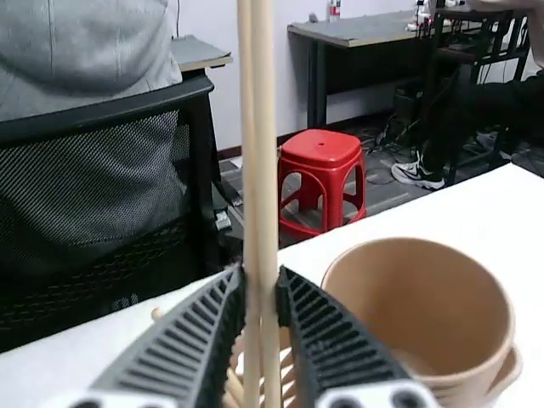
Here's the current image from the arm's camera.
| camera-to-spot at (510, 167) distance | 61 cm. |
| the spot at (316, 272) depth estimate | 43 cm. |
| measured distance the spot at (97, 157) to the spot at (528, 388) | 50 cm. |
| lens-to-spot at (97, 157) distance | 48 cm. |
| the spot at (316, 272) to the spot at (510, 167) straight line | 40 cm. |
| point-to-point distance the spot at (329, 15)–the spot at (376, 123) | 75 cm. |
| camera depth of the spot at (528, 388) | 31 cm. |
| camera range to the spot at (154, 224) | 63 cm. |
